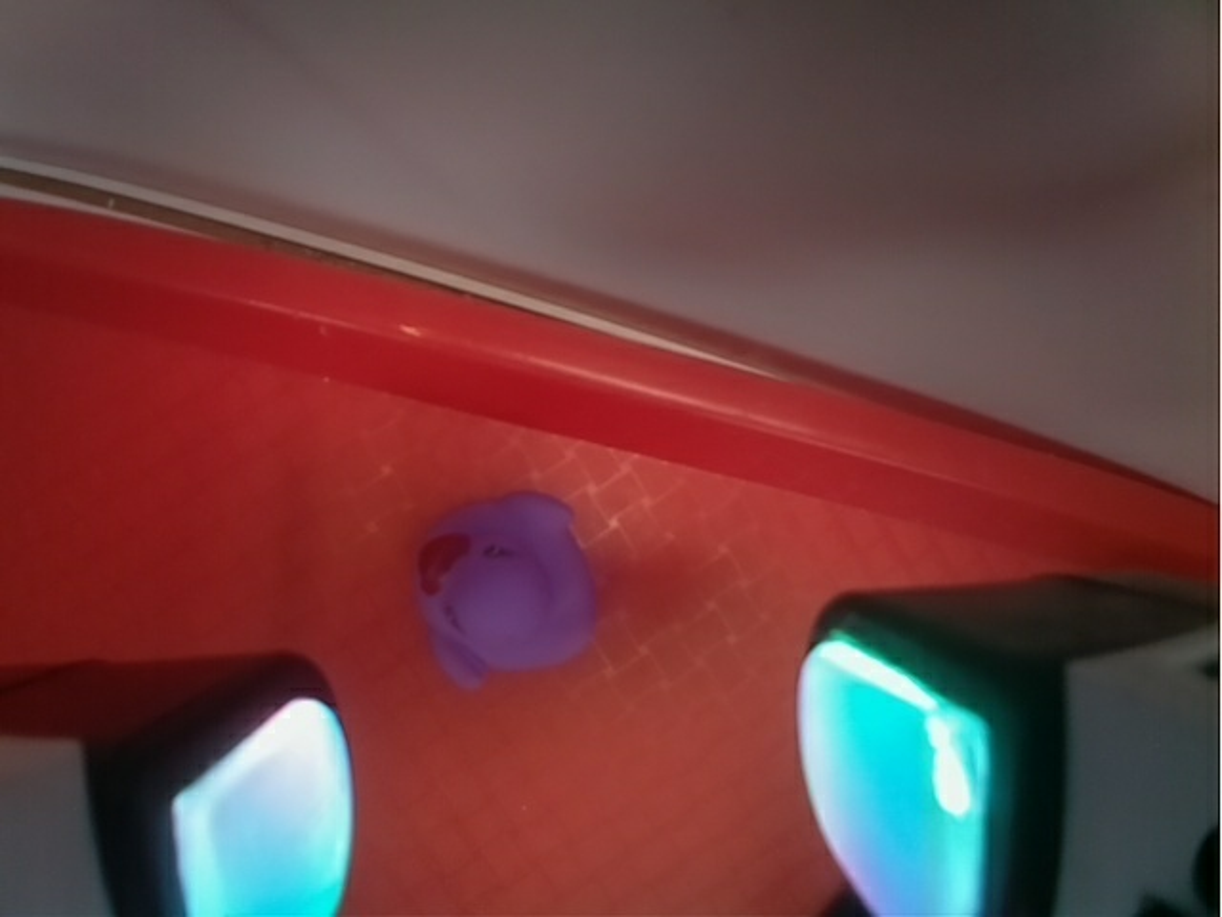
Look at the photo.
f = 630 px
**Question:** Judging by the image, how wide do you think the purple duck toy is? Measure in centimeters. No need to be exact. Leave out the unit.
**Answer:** 4

